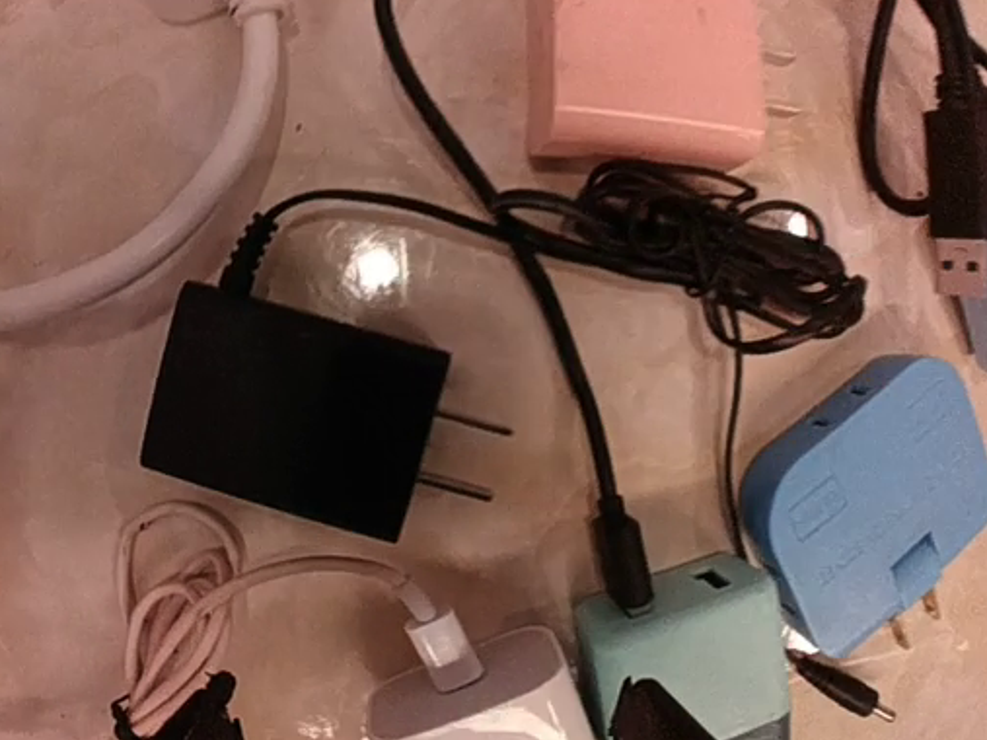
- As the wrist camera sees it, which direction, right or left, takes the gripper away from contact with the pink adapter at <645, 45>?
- left
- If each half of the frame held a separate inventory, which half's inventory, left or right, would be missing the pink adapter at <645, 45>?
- left
